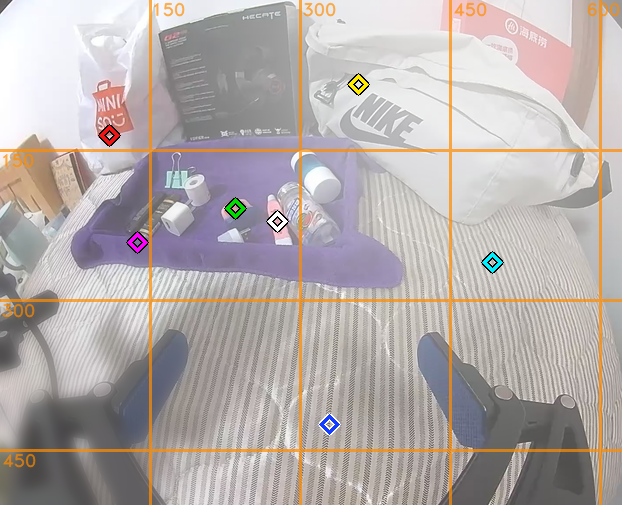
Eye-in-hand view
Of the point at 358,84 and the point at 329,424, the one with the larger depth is the point at 358,84.
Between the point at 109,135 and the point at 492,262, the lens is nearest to the point at 492,262.
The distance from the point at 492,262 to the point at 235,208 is 296 millimeters.
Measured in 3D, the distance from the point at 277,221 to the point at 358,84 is 217 millimeters.
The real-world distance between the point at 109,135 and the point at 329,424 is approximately 520 millimeters.
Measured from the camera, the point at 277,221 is 281 millimeters away.
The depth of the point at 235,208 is 287 millimeters.
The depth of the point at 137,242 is 249 millimeters.
